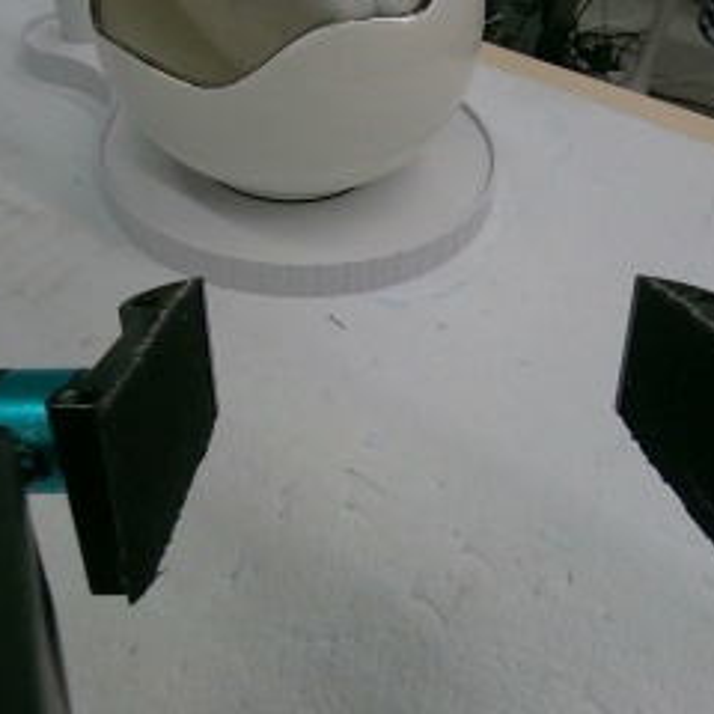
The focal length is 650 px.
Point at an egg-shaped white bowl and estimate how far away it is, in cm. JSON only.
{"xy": [310, 126], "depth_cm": 19.4}
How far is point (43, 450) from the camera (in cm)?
8.0
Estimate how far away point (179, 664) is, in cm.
14.8
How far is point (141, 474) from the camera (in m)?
0.084
